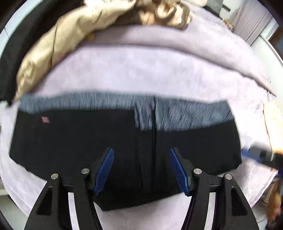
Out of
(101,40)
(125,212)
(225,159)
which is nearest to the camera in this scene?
(125,212)

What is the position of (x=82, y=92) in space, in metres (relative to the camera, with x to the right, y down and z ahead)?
(-0.124, -0.049, 0.209)

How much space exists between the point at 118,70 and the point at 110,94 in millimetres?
67

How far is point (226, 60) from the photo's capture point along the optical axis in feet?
0.979

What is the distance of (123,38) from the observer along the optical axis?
261 millimetres

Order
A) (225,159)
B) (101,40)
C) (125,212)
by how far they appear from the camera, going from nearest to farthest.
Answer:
(125,212)
(225,159)
(101,40)

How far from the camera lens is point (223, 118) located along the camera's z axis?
0.222 meters

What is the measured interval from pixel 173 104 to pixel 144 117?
0.066 meters

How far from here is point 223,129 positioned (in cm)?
21.1

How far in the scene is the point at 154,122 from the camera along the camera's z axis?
0.202 metres

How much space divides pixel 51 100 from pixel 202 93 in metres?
0.366

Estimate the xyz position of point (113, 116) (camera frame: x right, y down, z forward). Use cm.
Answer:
(-5.1, 0.2, 19.7)

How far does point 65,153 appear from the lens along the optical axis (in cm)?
16.4

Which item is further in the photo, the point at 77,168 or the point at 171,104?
the point at 171,104

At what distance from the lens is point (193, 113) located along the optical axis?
8.52 inches

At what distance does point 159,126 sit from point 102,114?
0.349ft

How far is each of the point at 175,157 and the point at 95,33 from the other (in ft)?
1.241

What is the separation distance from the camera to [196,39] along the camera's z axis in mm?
321

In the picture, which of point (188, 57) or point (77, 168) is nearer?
point (77, 168)

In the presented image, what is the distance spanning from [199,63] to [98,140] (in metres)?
0.336

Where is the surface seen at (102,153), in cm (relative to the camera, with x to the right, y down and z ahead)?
(-6.7, 6.4, 17.2)

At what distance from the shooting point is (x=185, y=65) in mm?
268
